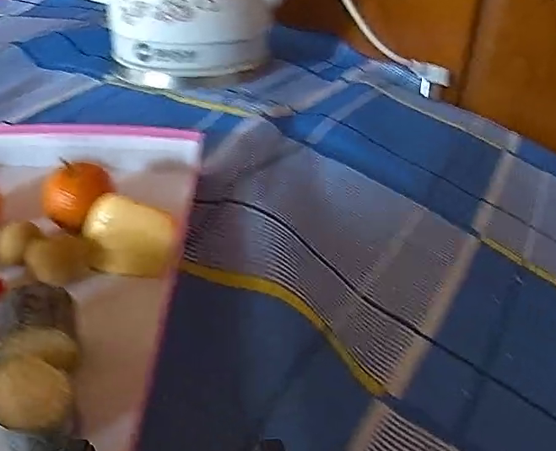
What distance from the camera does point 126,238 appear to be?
0.241 m

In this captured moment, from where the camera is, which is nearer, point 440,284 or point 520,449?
point 520,449

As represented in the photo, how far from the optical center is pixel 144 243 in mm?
242

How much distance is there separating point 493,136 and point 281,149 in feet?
0.763

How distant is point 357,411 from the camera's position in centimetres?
20.6

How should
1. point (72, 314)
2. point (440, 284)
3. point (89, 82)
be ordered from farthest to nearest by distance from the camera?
1. point (89, 82)
2. point (440, 284)
3. point (72, 314)

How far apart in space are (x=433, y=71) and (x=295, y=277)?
355 millimetres

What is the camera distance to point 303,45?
1.864 ft

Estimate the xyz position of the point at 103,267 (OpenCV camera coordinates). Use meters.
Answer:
(-0.086, 0.020, 0.246)

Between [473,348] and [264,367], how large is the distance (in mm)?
120

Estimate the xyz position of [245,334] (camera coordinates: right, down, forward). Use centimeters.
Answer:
(-1.3, 4.7, 21.9)

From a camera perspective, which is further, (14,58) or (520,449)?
(14,58)

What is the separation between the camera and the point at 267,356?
20.7 cm

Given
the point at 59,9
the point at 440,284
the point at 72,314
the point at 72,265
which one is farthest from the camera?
the point at 59,9

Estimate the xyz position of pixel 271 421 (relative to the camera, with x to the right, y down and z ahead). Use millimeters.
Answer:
(-1, 73, 184)

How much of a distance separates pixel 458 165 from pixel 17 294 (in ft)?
1.113

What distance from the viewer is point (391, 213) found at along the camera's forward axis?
33.1cm

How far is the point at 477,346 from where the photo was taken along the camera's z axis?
0.255 metres

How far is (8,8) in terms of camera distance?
68.8cm

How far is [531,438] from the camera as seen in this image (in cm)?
21.4

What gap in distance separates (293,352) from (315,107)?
274mm

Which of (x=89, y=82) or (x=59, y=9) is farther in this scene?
(x=59, y=9)

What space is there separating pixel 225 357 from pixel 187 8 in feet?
1.009
